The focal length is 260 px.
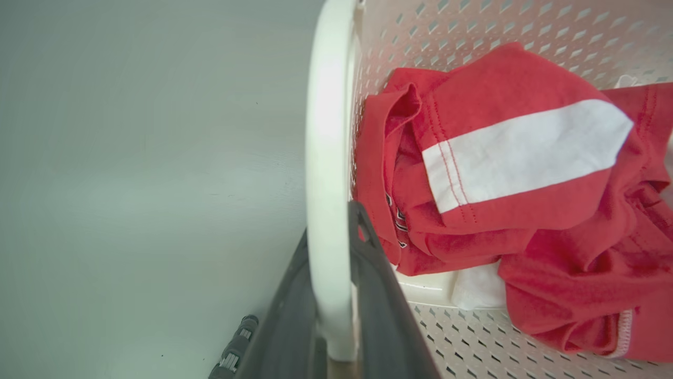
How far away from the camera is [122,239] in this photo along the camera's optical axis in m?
0.336

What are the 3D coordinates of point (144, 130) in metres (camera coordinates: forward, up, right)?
(0.342, 0.097, -0.266)

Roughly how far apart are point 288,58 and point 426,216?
1.008ft

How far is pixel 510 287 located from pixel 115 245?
1.459 feet

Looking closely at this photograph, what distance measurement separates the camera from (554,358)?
0.158 metres

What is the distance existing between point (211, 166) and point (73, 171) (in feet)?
0.567

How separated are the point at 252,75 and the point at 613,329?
1.425 ft

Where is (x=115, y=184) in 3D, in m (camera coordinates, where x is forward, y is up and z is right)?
(0.332, 0.023, -0.298)

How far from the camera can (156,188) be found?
35.1 centimetres

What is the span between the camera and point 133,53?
0.330 metres

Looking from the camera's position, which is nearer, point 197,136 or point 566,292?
point 566,292

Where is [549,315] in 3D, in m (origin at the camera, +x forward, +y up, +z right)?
(0.157, -0.072, 0.133)

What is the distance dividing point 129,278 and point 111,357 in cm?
13.7

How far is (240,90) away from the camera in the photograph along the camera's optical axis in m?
0.354

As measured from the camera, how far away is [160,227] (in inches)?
13.95

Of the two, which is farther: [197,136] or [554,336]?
[197,136]

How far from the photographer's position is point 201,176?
0.361m

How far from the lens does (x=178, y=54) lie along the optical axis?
1.112 ft

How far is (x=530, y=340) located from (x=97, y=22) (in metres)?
0.589

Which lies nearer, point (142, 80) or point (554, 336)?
point (554, 336)

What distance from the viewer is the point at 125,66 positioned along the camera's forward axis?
32.9cm
